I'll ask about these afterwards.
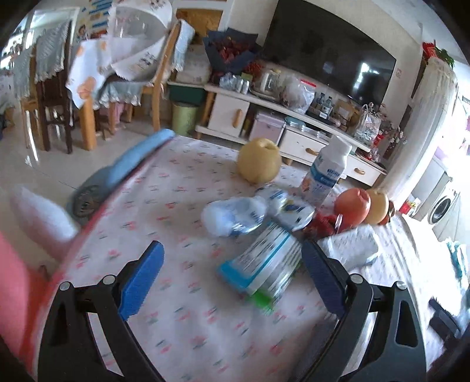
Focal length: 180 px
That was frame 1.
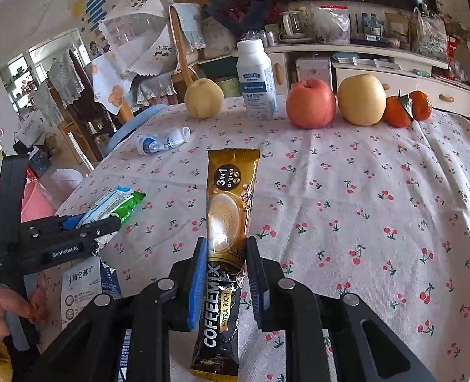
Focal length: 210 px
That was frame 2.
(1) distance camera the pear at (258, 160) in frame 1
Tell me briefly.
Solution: Roughly 0.286 m from the viewpoint.
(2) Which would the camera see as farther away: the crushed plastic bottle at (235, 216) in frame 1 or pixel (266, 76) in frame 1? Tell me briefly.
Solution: Pixel (266, 76) in frame 1, I'd say.
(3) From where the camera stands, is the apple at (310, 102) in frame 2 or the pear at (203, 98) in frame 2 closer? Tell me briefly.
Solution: The apple, by the look of it.
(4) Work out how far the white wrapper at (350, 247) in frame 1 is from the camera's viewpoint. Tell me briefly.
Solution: 0.194 m.
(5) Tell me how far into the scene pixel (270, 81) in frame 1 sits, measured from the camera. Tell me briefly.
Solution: Estimated at 1.086 m.
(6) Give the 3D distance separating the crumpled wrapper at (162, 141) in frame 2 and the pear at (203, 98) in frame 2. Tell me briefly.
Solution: About 0.113 m.
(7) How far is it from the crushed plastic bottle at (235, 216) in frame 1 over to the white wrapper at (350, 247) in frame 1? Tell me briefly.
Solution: ~0.161 m
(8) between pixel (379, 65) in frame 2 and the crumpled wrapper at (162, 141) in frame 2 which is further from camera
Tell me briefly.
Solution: Pixel (379, 65) in frame 2.
